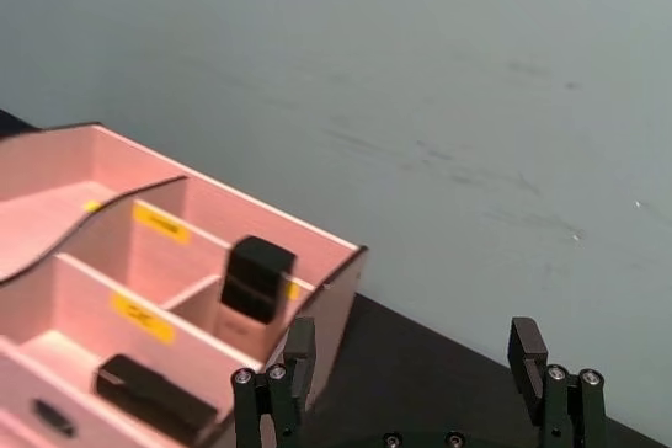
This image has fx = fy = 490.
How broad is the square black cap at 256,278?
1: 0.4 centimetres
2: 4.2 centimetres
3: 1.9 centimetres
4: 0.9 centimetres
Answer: 2
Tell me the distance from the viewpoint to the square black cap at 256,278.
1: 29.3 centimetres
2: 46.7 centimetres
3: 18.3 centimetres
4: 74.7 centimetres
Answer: 1
